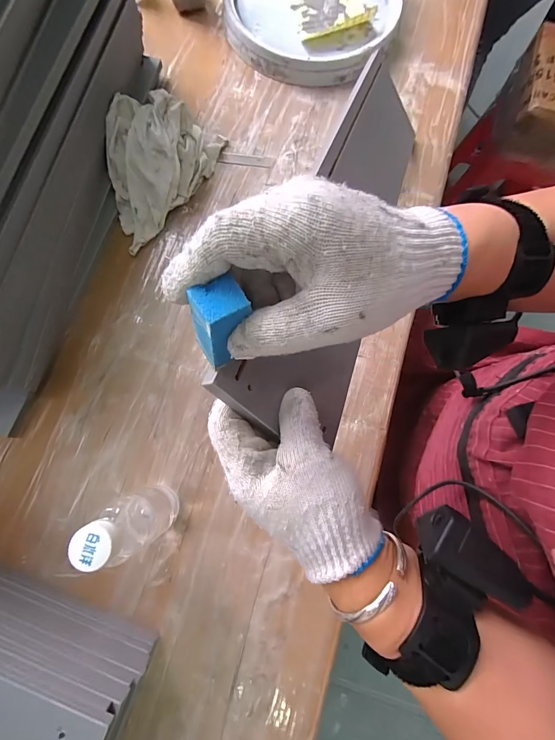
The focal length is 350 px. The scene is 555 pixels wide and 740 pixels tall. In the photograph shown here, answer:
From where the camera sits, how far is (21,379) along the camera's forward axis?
0.415m

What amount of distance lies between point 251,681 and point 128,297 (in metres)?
0.492

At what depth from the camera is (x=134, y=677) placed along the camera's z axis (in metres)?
0.315

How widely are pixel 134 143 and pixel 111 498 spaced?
463mm

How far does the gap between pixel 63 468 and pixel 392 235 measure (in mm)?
465

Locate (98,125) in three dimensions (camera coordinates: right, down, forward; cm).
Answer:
(-24.2, -33.0, 46.5)

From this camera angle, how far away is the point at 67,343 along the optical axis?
470 mm

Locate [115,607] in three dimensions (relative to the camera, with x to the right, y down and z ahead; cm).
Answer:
(-18.2, 26.6, 38.7)

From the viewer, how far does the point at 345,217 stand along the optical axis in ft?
0.508

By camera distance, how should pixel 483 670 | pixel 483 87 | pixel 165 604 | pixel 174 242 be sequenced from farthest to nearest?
pixel 483 87 → pixel 174 242 → pixel 165 604 → pixel 483 670

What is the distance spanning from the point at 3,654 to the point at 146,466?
20.1cm

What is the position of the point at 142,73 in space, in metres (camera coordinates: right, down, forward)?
(-0.224, -0.489, 0.571)

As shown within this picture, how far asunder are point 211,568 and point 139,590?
0.283ft

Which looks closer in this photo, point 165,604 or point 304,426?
point 304,426

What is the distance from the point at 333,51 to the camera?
56.5 centimetres

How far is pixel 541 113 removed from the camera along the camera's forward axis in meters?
0.891

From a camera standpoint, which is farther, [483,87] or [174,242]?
[483,87]

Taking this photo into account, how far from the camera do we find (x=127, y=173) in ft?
1.606

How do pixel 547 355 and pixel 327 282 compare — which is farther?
pixel 547 355

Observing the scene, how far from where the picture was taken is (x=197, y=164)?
51.6 centimetres

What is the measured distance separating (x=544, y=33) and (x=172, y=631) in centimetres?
156.4

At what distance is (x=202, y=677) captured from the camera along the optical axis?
0.388 meters

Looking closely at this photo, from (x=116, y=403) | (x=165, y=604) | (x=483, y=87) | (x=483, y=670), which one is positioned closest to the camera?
(x=483, y=670)
